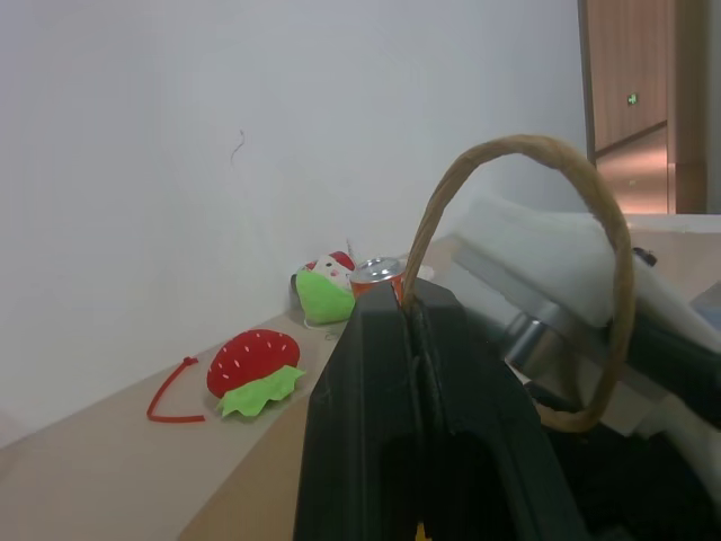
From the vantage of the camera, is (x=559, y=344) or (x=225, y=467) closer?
(x=559, y=344)

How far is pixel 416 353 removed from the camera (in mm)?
70

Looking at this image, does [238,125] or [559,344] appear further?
[238,125]

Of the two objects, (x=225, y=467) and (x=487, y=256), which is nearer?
(x=487, y=256)

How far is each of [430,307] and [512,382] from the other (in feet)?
0.057

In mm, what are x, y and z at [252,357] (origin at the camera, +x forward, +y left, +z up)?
(436, 105, -82)

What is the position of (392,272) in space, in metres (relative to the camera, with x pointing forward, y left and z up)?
(0.475, -0.033, 0.001)

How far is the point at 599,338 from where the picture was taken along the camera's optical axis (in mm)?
79

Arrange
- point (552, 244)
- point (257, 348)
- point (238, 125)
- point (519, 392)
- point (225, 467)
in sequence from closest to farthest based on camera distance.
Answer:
point (519, 392)
point (552, 244)
point (225, 467)
point (257, 348)
point (238, 125)

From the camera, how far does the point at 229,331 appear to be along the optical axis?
1.912 ft

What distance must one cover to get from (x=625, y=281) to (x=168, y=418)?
45.4 centimetres

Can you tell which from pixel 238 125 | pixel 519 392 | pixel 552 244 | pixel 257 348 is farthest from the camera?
pixel 238 125

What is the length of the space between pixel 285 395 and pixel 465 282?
0.355 metres

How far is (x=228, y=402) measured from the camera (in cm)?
41.4

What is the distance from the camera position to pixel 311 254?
2.139 feet

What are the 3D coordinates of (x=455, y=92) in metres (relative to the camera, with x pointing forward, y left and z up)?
(0.819, -0.173, 0.330)

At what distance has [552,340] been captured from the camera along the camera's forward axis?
3.18 inches

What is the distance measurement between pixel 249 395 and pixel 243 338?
0.208ft

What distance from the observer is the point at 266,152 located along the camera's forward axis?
1.975 feet

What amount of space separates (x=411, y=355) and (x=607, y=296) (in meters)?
0.036

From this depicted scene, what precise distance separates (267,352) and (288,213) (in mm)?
246

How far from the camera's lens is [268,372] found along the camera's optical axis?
43.2 cm

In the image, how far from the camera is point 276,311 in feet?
2.042
